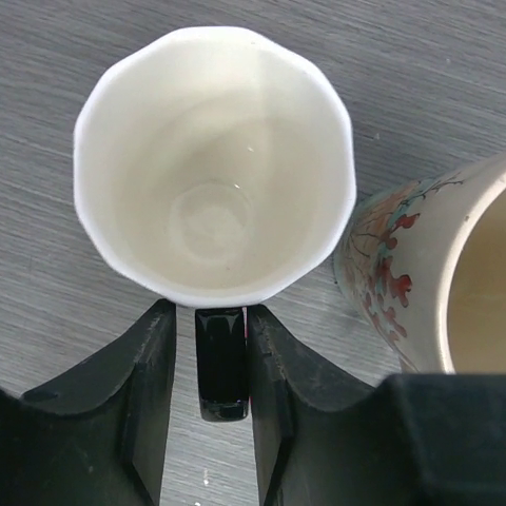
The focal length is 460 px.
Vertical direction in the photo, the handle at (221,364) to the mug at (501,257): up.
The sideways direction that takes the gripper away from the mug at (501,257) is left.
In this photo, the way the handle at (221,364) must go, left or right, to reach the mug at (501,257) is right.
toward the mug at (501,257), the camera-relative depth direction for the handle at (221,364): farther
